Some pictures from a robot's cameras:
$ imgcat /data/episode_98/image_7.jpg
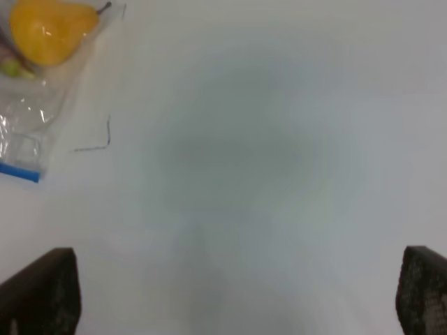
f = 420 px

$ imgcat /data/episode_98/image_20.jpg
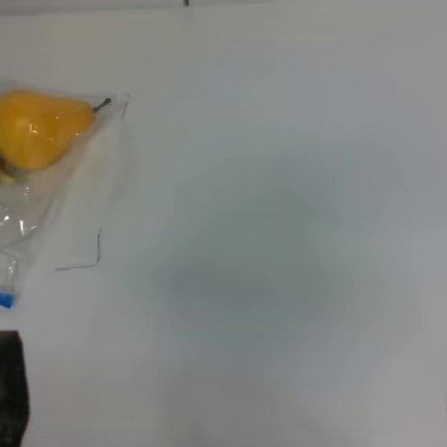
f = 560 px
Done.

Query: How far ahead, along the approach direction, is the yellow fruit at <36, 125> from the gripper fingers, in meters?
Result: 0.398 m
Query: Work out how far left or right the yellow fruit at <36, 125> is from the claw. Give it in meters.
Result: Left: 0.163 m
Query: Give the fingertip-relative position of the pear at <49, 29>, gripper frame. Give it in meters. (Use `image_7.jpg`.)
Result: Left: 0.183 m, up: 0.041 m and forward: 0.367 m
